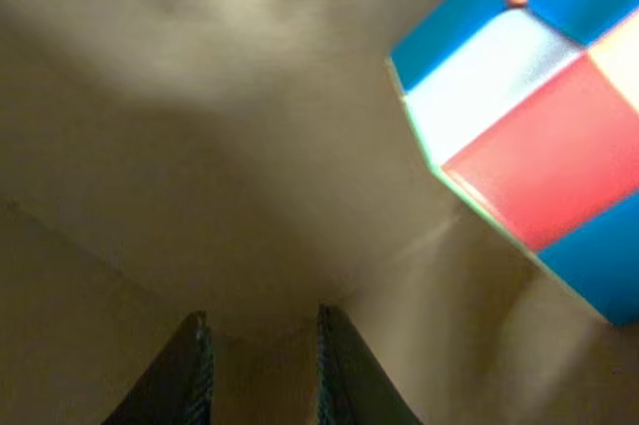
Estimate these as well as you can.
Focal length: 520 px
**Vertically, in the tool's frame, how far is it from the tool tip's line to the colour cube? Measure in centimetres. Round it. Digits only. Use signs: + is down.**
-5

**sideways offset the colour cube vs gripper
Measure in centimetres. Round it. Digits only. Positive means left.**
-5

